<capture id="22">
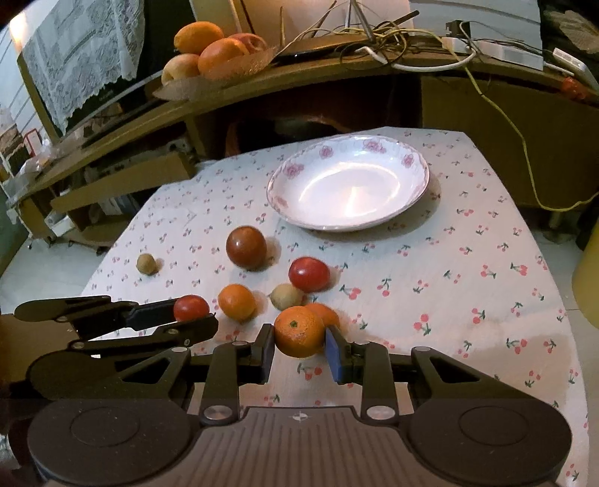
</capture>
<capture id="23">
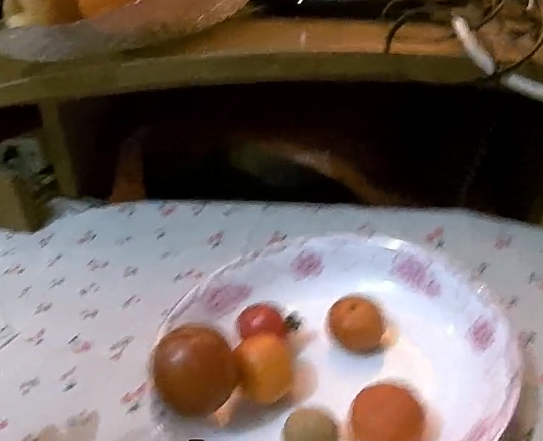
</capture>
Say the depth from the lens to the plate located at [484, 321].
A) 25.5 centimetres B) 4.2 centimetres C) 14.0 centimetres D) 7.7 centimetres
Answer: A)
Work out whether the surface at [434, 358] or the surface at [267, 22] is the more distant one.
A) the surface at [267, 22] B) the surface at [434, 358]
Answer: A)
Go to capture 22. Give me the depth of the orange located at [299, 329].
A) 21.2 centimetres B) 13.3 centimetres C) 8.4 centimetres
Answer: B)
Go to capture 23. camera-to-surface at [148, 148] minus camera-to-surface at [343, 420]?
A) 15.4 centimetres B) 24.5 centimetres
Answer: B)
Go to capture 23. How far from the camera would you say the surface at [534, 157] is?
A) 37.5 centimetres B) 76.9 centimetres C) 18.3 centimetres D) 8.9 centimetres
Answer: A)
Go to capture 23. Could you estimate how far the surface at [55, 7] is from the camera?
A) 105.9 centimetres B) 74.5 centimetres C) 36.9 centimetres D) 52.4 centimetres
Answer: C)
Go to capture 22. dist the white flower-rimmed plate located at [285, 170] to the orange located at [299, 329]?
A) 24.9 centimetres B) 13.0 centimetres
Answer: A)
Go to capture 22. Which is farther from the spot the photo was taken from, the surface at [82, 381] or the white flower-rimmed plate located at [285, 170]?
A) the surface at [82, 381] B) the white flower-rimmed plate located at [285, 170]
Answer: B)
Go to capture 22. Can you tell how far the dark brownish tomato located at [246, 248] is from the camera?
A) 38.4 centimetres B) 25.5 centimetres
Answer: B)
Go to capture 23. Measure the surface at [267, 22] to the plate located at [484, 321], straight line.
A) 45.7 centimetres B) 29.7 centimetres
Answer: B)
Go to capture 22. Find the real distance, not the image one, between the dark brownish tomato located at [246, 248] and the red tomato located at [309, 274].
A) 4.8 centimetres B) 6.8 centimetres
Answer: B)
